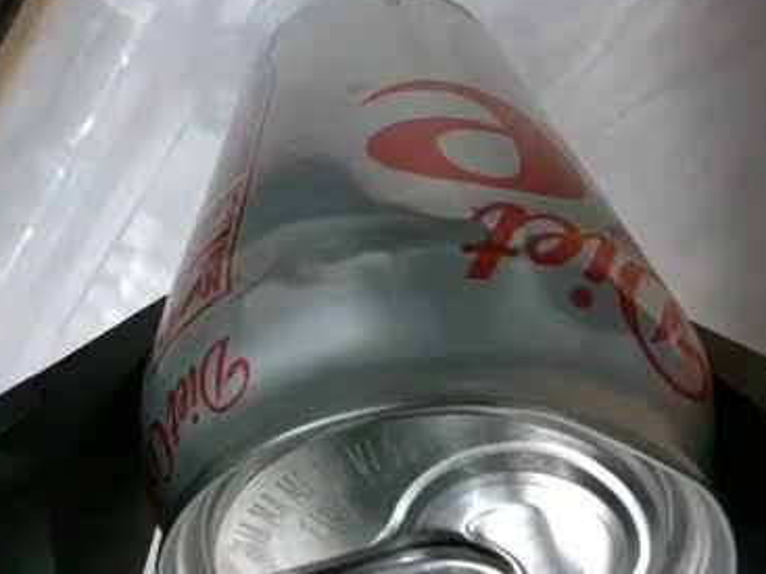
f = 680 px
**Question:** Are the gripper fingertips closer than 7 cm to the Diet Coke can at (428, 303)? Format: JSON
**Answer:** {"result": true}

